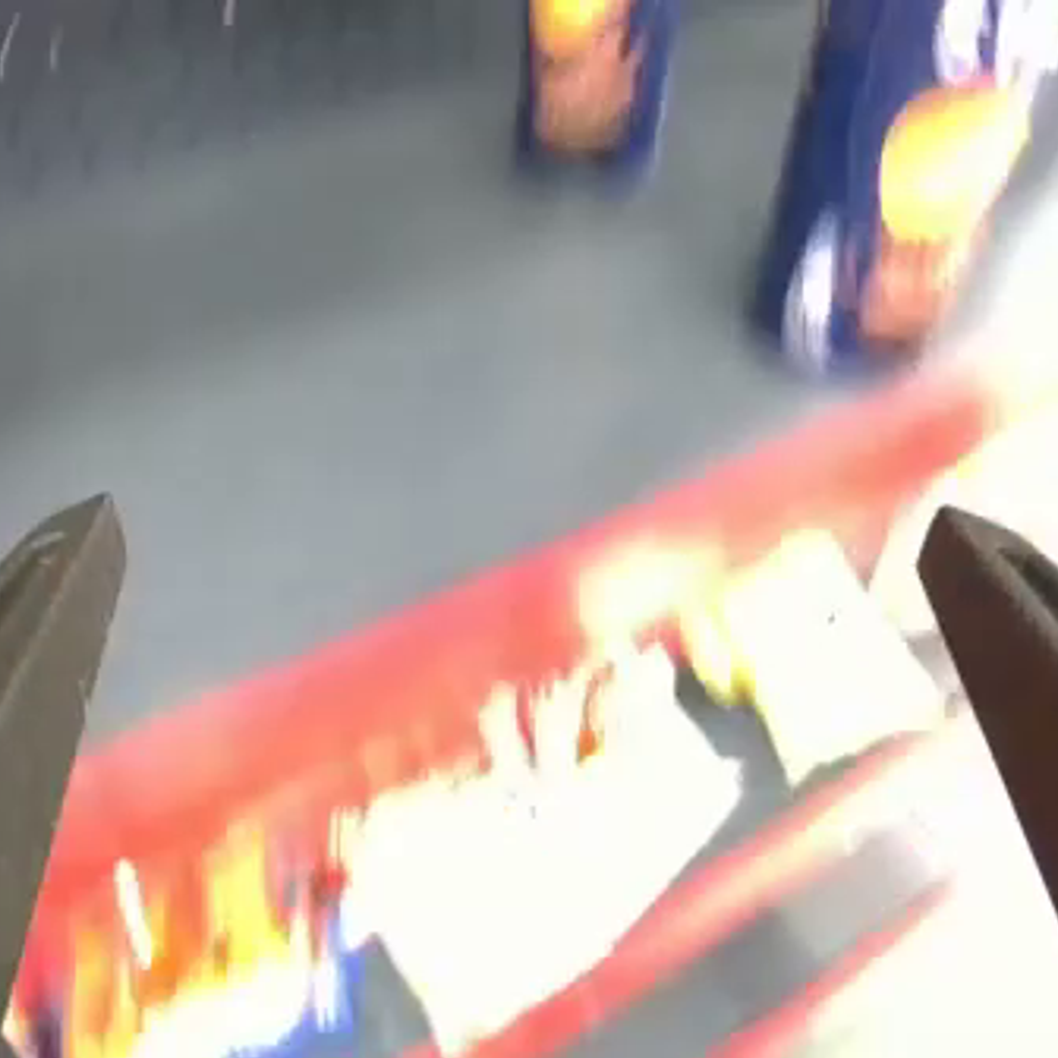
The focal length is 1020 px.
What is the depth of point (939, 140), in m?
0.31
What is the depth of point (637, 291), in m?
0.37
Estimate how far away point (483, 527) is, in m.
0.29
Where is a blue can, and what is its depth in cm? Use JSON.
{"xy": [927, 73], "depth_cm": 29.8}
